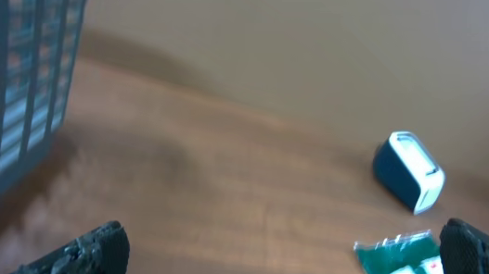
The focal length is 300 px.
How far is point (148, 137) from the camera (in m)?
0.424
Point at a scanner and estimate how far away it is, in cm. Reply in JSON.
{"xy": [409, 172], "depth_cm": 49.5}
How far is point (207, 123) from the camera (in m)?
0.517
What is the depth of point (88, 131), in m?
0.387
